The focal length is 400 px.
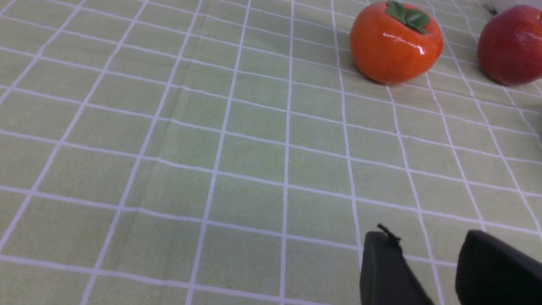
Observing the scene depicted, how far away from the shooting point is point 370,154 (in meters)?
0.300

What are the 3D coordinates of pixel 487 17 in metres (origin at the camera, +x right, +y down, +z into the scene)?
(0.302, -0.188, 0.562)

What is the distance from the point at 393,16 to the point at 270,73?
116 millimetres

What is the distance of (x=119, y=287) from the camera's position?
0.187 metres

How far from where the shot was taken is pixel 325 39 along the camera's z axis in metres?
0.411

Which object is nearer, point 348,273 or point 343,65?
point 348,273

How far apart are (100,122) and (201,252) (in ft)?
0.375

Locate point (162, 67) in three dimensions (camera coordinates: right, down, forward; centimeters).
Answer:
(-8.6, -6.7, 31.6)

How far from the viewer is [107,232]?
20.5 centimetres

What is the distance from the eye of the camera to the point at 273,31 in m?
0.396

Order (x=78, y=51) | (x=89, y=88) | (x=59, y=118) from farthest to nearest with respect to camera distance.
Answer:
(x=78, y=51) → (x=89, y=88) → (x=59, y=118)

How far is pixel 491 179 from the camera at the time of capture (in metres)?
0.312

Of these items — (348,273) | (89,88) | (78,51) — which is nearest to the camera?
(348,273)

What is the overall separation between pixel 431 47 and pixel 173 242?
270 millimetres

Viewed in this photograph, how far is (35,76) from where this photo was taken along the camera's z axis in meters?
0.276

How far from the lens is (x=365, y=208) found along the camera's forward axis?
259 millimetres

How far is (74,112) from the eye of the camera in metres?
0.260

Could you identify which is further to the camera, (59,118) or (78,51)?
(78,51)

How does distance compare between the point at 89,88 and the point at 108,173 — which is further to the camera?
the point at 89,88

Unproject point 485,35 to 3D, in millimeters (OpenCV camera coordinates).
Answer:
(224, -123, 420)

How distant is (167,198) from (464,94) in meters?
0.314

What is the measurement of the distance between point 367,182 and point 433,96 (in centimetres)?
15.5
